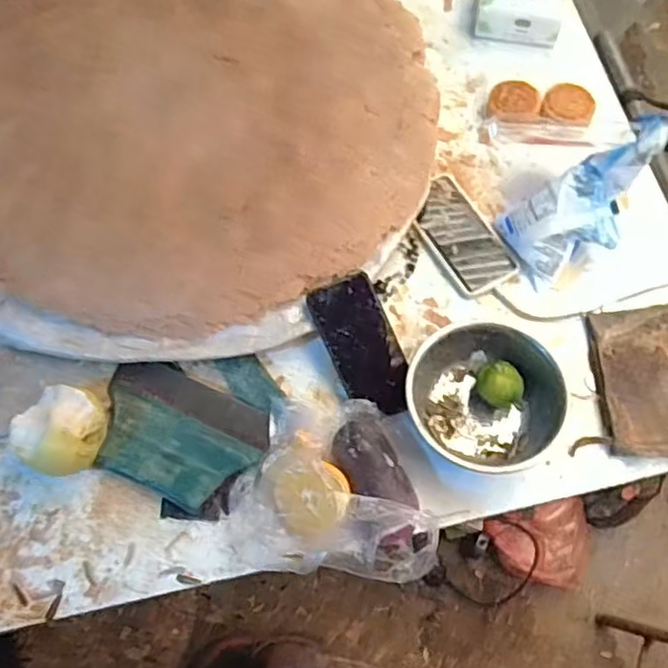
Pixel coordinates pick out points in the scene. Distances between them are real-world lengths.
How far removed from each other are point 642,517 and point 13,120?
1306 millimetres

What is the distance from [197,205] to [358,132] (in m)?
0.212

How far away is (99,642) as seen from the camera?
1006mm

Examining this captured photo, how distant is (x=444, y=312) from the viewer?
0.765 meters

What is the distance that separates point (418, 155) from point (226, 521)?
1.579 feet

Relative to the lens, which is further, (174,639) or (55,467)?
(174,639)

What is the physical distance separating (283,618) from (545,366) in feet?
2.717

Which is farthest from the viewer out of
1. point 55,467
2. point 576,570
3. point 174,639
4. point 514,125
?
point 576,570

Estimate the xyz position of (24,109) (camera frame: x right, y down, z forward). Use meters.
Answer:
(-0.366, -0.263, 0.822)

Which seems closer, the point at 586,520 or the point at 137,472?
the point at 137,472

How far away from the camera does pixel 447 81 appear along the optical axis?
2.998 feet

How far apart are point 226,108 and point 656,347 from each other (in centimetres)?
57.8

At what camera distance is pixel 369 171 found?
77.8 centimetres

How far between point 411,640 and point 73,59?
3.657 feet

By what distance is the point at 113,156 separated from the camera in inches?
30.97

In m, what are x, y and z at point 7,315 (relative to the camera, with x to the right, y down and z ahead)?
(-0.356, -0.017, 0.741)

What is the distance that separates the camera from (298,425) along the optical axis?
684mm

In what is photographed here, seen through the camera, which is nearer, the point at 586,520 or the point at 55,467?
the point at 55,467

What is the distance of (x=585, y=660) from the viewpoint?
118.7cm

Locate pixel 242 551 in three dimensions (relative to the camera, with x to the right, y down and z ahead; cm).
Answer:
(-9.1, 22.3, 64.7)

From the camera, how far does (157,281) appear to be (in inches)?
28.59

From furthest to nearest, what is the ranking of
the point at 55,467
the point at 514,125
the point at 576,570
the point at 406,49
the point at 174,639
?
1. the point at 576,570
2. the point at 174,639
3. the point at 406,49
4. the point at 514,125
5. the point at 55,467

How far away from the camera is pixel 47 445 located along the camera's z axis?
0.627m
